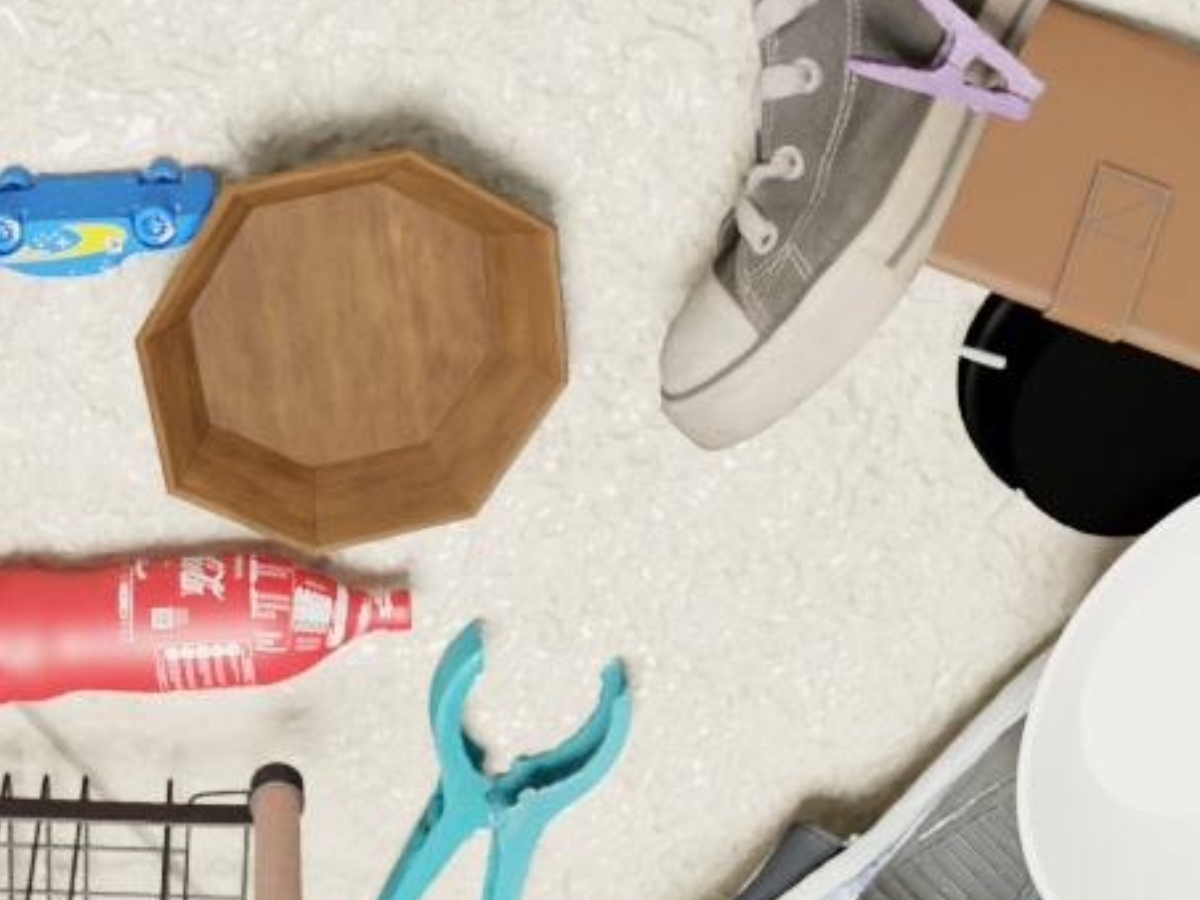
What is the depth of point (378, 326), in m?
0.697
